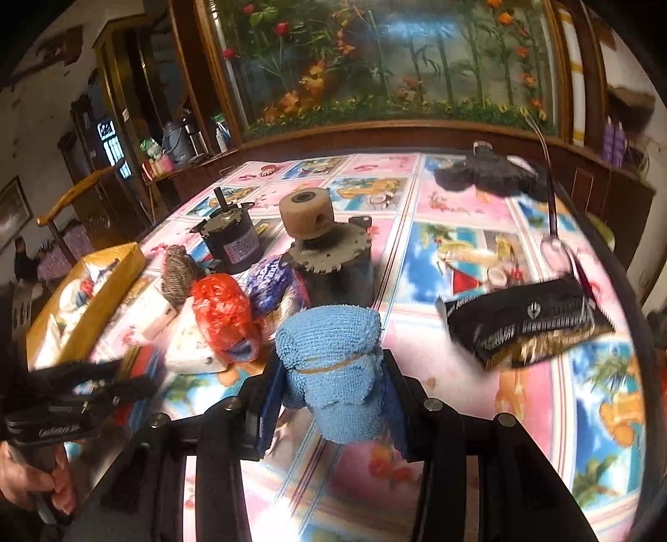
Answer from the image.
**What distance separates the rolled blue towel @ 334,375 from the camera? Round it.**
4 inches

**Locate the black snack packet and estimate the distance from the camera (inches).**
525,321, 5 inches

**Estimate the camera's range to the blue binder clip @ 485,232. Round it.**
Blue binder clip not found

**What's the spatial distance between the spot at 385,277 and the spot at 361,235? Round it.**
2 inches

